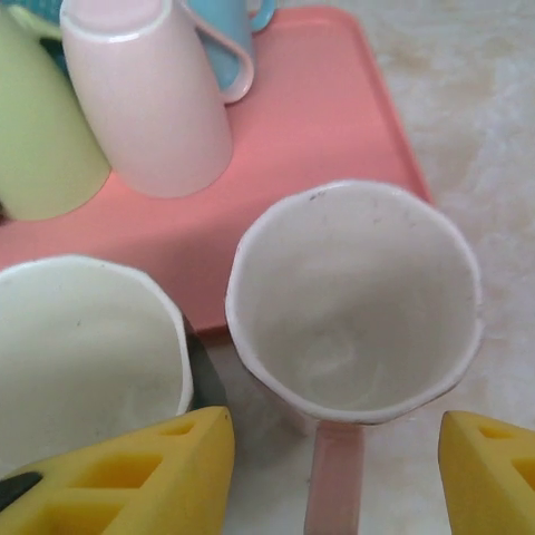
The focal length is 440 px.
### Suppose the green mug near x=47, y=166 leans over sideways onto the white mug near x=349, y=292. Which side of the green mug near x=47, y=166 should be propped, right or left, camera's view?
right

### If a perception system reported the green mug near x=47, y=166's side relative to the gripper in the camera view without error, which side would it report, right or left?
left

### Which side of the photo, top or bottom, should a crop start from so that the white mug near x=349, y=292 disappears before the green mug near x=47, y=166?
bottom

